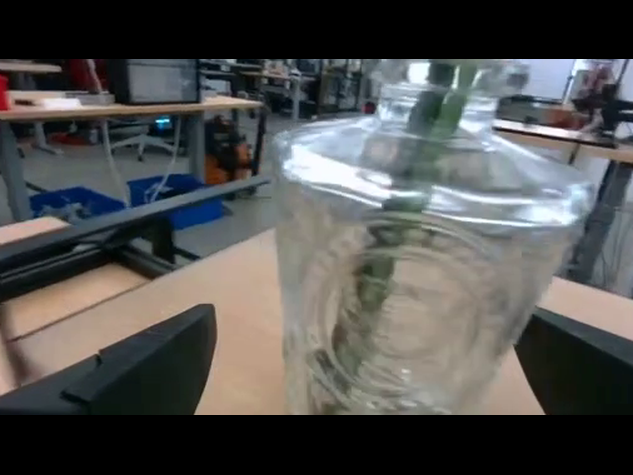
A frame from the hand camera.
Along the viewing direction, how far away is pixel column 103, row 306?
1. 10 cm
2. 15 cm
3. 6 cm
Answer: 2.
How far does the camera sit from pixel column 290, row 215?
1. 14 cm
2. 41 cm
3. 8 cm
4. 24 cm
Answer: 3.
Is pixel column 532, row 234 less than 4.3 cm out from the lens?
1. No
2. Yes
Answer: 1.
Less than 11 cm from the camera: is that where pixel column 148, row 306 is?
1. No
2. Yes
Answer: 1.
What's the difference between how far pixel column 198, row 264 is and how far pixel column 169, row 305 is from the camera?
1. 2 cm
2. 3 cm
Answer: 2.
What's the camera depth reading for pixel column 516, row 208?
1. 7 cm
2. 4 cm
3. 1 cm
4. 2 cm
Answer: 1.
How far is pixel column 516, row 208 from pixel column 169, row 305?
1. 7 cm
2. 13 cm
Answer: 2.
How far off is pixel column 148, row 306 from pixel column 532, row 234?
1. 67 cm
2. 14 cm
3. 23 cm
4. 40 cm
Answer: 2.
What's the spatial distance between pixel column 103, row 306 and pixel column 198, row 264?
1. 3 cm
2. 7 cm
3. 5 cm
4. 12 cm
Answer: 3.
